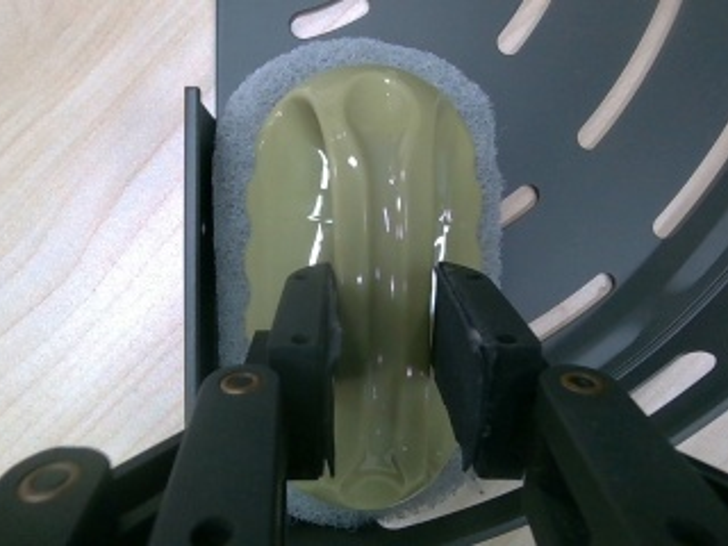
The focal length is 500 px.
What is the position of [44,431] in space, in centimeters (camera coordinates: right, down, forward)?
(-10.3, 5.1, 15.3)

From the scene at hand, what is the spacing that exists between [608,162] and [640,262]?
36mm

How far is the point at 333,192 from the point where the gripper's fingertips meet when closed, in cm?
2.9

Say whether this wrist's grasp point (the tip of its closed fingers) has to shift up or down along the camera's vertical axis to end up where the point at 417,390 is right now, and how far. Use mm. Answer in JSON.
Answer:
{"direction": "down", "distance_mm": 17}

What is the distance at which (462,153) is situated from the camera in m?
0.117

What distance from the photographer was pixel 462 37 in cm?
15.7

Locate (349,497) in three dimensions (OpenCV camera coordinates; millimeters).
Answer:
(-3, 49, 108)

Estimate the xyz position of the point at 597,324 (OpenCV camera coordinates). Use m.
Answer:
(0.079, 0.017, 0.172)

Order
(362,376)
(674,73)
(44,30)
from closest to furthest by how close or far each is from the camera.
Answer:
(362,376) < (44,30) < (674,73)

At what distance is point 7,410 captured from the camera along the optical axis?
0.151 metres

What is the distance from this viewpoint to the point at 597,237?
169 mm

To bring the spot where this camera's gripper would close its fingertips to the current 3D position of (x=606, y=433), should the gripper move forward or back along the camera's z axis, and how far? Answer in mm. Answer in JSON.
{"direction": "back", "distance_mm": 51}

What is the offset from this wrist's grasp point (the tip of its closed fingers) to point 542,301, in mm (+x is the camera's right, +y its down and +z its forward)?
(56, 2, 55)

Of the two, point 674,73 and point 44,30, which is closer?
point 44,30

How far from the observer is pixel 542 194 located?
6.50 inches

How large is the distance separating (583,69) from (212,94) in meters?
0.118

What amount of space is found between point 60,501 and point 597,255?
165 mm

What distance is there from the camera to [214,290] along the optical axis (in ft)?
0.399

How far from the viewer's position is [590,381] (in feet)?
0.240

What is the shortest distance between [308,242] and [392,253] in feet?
0.061

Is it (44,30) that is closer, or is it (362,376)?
(362,376)

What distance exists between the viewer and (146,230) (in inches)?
5.93

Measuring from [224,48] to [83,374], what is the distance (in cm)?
11.1

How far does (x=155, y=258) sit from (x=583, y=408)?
0.129 metres

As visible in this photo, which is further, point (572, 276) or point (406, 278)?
point (572, 276)

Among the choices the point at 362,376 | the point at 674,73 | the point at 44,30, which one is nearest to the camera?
the point at 362,376

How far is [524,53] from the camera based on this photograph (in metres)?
0.160
